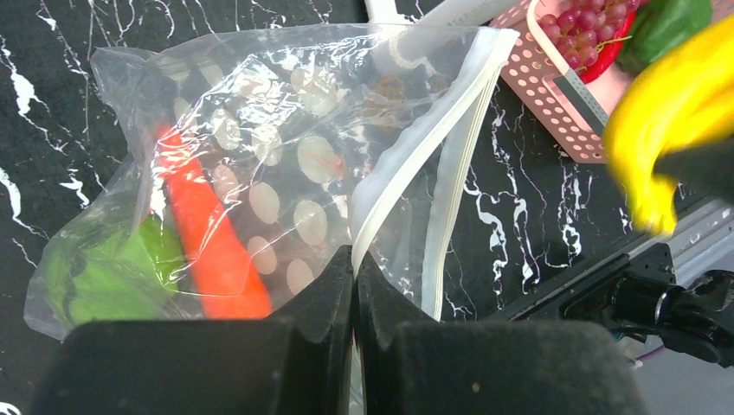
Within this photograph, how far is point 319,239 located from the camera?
250 millimetres

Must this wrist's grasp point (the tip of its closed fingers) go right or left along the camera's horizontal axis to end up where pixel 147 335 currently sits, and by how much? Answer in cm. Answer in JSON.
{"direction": "left", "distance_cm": 1.6}

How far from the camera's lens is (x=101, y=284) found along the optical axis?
0.274 metres

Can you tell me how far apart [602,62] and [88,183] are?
50.6 cm

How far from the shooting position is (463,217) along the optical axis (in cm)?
39.6

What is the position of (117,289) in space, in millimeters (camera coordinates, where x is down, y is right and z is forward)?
(58, -180, 275)

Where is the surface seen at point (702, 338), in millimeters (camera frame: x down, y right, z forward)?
(126, 339, 367)

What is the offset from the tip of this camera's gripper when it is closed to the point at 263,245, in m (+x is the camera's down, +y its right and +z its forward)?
(0.007, -0.068, 0.122)

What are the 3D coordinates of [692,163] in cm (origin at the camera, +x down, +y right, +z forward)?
(-2.7, 18.6, 20.7)

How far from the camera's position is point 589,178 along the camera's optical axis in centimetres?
45.4

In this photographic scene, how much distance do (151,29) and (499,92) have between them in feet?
1.083

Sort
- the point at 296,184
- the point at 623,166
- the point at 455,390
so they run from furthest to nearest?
the point at 296,184, the point at 623,166, the point at 455,390

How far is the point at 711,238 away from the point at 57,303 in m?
0.795

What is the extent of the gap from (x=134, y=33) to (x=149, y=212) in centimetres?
13.7

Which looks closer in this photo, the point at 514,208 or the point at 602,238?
the point at 514,208

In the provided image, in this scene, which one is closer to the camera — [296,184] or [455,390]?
[455,390]

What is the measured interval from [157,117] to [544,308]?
450 mm

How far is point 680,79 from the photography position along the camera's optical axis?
209 mm

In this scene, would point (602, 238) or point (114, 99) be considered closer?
point (114, 99)

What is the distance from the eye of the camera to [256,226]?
0.898 feet

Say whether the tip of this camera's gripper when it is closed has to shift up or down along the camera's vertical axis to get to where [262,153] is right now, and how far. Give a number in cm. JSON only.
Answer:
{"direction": "up", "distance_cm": 5.9}

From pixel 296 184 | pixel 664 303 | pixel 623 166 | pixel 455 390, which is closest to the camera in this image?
pixel 455 390

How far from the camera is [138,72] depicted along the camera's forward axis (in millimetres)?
283

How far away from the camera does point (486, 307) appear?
0.416m

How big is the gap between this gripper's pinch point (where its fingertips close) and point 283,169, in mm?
136

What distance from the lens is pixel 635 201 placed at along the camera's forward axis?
0.214 metres
